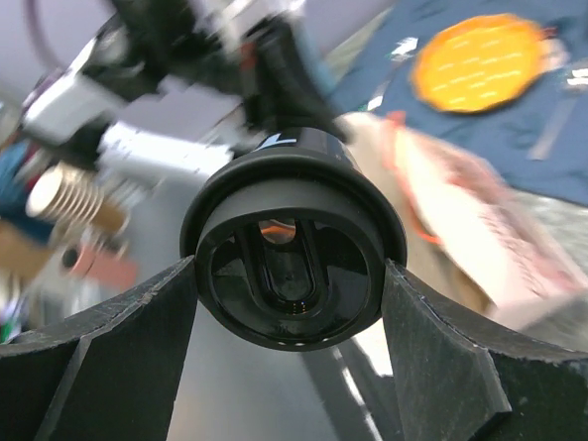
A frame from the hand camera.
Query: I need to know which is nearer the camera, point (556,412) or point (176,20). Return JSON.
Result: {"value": "point (556,412)"}
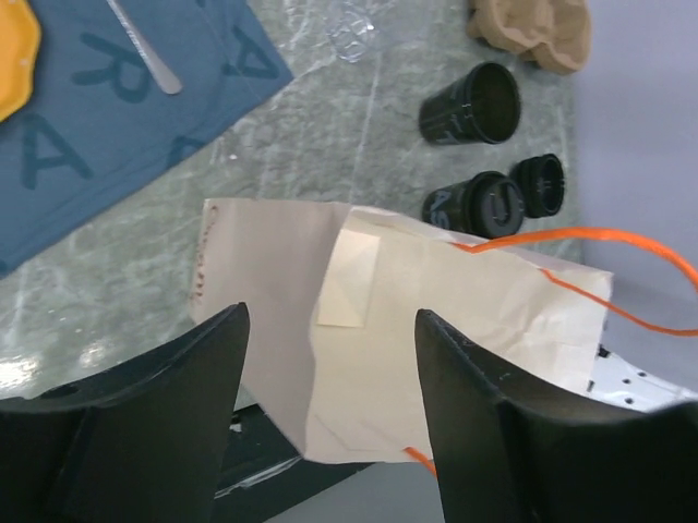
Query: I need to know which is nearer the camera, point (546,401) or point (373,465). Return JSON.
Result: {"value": "point (546,401)"}
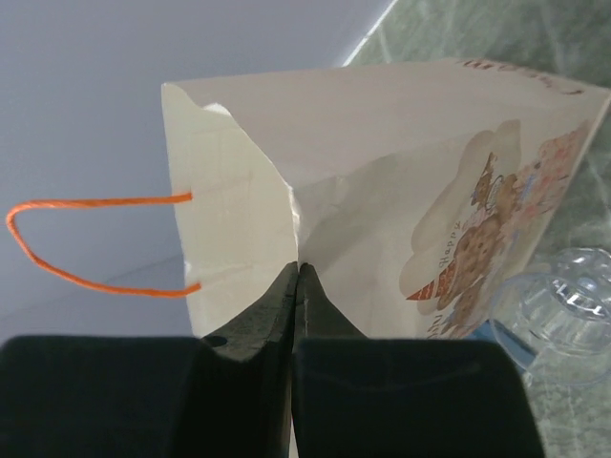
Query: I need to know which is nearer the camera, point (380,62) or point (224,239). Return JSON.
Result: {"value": "point (224,239)"}
